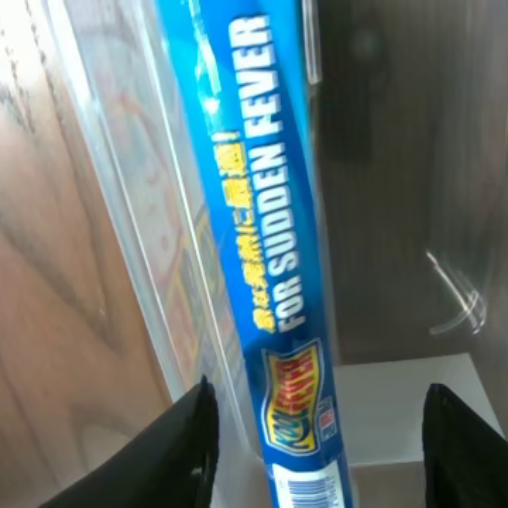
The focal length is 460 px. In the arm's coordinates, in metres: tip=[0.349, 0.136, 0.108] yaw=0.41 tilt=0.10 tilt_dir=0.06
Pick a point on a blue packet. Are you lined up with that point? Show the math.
Blue packet: pixel (234, 37)
Where the gripper would land: (296, 208)
Offset right in the image ≈ -0.012 m
Offset up in the image ≈ 0.072 m
Image right, in the arm's axes = (cos(yaw), sin(yaw)) = (cos(0.41), sin(0.41)) = (0.917, 0.399)
Image up, in the arm's axes = (-sin(yaw), cos(yaw)) = (-0.399, 0.917)
Move = offset right × image right + offset up × image up = -0.012 × (0.917, 0.399) + 0.072 × (-0.399, 0.917) = (-0.040, 0.061) m
New position = tip + move = (0.349, 0.136) + (-0.040, 0.061) = (0.309, 0.197) m
Distance to move = √((-0.040)² + 0.061²) = 0.073 m
Lined up (within 0.02 m)? 0.073 ≥ 0.02, so no
